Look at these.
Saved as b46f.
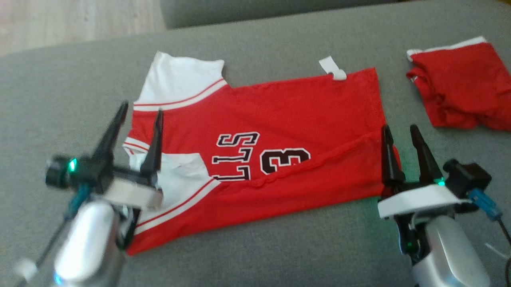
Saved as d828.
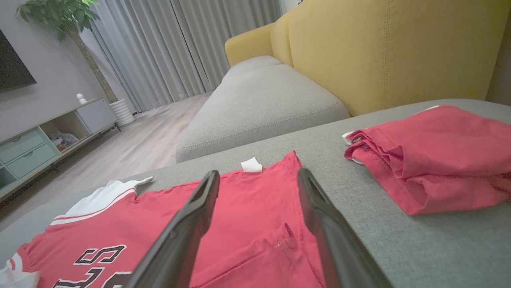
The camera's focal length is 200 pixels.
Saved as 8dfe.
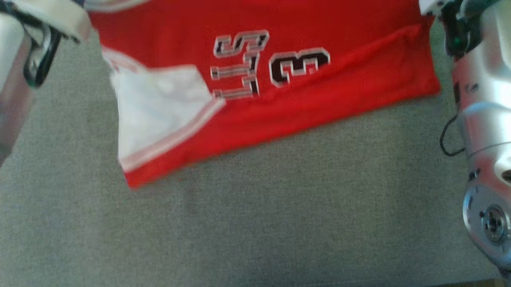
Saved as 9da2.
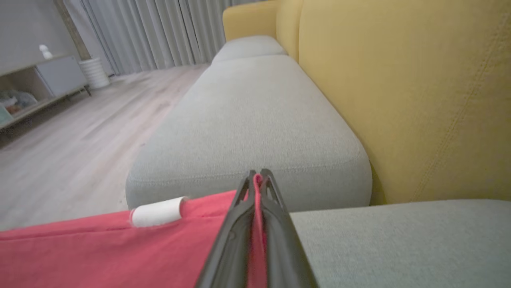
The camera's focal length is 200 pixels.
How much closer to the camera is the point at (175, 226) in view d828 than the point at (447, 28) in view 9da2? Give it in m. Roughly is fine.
0.2 meters.

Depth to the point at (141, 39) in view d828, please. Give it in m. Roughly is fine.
3.1 meters.

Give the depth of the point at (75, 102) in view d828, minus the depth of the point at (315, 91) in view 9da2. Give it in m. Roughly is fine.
1.8 meters.

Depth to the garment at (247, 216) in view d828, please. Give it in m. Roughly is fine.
0.2 meters.

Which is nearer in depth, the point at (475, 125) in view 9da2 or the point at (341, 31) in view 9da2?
The point at (475, 125) in view 9da2.

